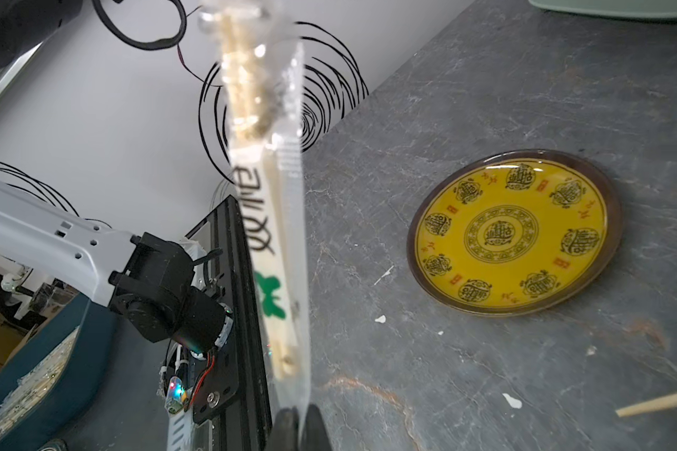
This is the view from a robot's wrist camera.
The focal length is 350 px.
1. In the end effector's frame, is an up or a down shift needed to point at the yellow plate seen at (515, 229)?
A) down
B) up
A
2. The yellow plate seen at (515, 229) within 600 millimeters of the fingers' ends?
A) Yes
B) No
A
